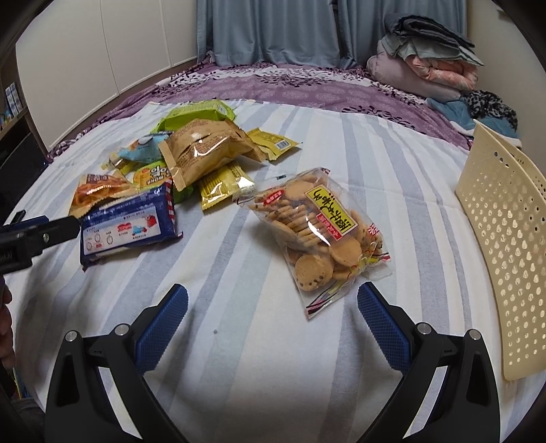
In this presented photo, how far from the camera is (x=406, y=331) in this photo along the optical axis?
62mm

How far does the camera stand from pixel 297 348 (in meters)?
0.107

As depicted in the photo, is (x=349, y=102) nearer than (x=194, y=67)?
Yes

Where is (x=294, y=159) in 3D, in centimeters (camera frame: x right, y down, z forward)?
(2.5, -7.6, 23.6)

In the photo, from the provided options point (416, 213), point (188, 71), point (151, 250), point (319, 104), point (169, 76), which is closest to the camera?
point (151, 250)

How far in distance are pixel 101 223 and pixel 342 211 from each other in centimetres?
19.8

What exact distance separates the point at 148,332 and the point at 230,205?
0.450ft

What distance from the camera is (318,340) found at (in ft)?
0.360

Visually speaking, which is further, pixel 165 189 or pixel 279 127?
pixel 279 127

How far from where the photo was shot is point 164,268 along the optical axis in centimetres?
14.4

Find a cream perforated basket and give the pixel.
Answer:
[505,245]

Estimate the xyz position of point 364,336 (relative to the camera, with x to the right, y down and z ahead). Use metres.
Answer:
(0.058, 0.070, 0.109)

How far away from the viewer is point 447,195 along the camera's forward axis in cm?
19.5

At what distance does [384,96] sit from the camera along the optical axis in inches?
27.80

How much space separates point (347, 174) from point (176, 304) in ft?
0.667

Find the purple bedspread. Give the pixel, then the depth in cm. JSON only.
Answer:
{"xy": [290, 85], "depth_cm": 71.7}

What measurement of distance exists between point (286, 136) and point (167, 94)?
86.5 cm

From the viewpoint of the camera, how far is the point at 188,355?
0.101m

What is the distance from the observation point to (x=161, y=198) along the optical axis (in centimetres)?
15.8
